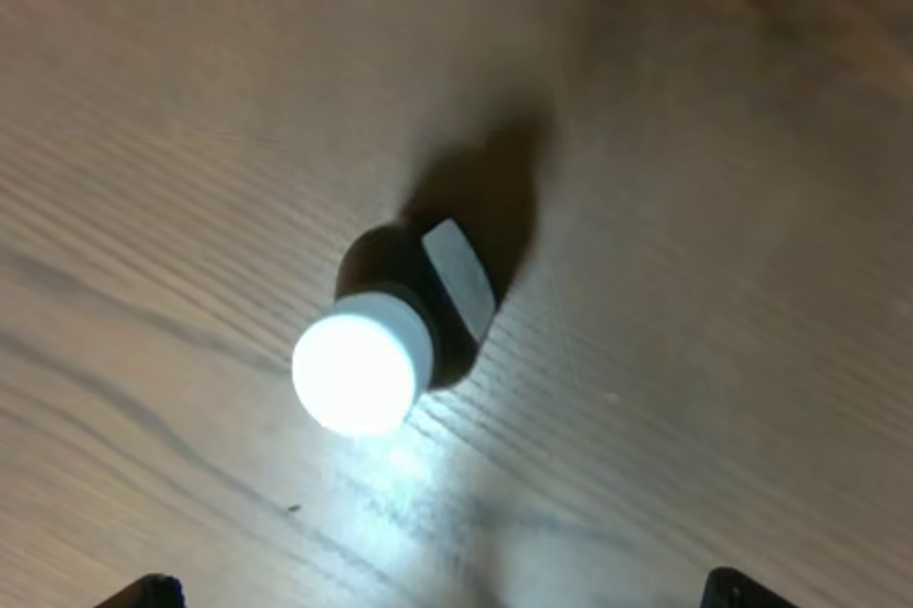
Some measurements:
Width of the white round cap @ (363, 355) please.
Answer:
2.8 centimetres.
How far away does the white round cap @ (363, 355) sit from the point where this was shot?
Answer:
14.3 centimetres.
